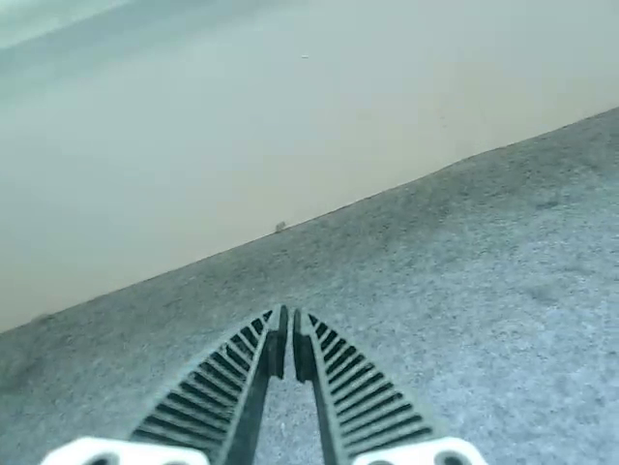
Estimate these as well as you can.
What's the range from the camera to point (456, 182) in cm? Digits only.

42.7

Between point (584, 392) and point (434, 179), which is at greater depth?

point (434, 179)

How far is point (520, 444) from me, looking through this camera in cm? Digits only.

20.4

